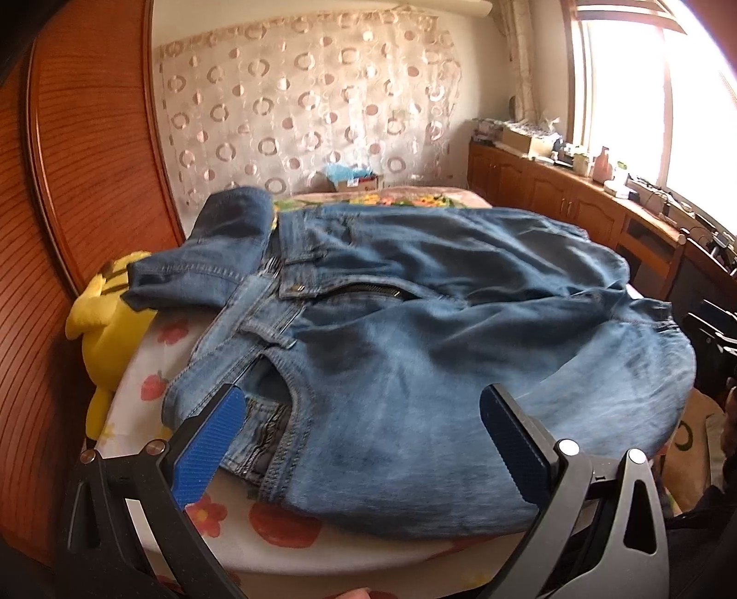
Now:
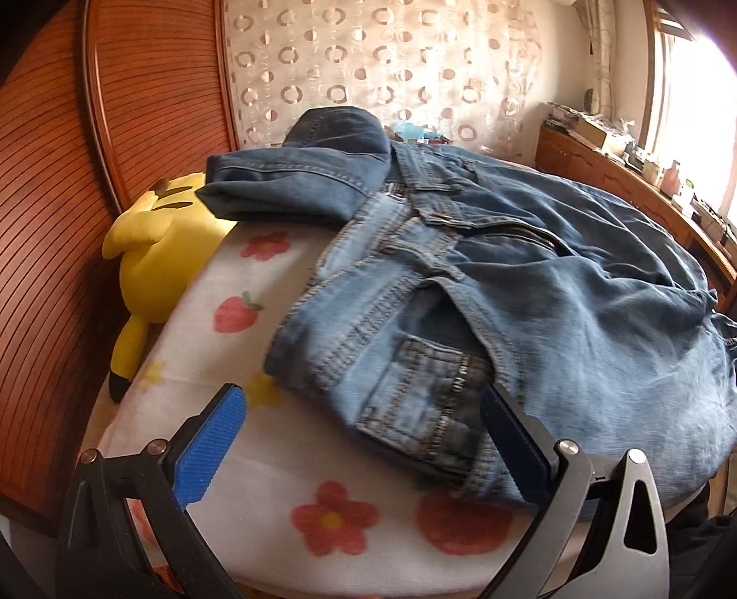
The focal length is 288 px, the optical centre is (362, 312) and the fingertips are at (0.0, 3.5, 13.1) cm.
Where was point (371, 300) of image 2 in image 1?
[222, 372]
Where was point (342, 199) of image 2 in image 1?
[217, 291]
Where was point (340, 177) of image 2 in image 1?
[216, 270]
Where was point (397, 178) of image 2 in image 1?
[277, 252]
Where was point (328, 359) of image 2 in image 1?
[189, 415]
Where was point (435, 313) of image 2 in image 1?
[269, 375]
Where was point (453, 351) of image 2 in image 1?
[273, 404]
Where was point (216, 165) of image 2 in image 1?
[133, 271]
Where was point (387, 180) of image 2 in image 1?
[267, 256]
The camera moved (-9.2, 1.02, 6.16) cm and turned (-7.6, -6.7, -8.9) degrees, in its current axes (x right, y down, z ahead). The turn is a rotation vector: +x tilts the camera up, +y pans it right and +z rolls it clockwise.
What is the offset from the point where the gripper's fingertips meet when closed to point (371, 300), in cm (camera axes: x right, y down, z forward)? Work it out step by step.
In image 1: (222, 372)
Lens distortion: too large to triangulate
Depth ~ 15.3 cm
Right of the camera = (x - centre x) * depth / focal length = (371 - 362) * 15.3 / 288 = 0.5 cm
Down from the camera = (y - centre y) * depth / focal length = (300 - 312) * 15.3 / 288 = -0.6 cm
Offset = (right, down, depth) - fingertips = (0.5, -0.6, 15.3) - (0.0, 3.5, 13.1) = (0.5, -4.1, 2.2) cm
Would the fingertips close on that exact spot? no
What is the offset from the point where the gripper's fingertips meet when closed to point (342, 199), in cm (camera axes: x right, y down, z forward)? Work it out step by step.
In image 1: (217, 291)
Lens distortion: too large to triangulate
Depth ~ 21.4 cm
Right of the camera ~ -1.5 cm
Down from the camera ~ -8.9 cm
Offset = (right, down, depth) - fingertips = (-1.5, -8.9, 21.4) - (0.0, 3.5, 13.1) = (-1.5, -12.4, 8.3) cm
Would the fingertips close on that exact spot? no
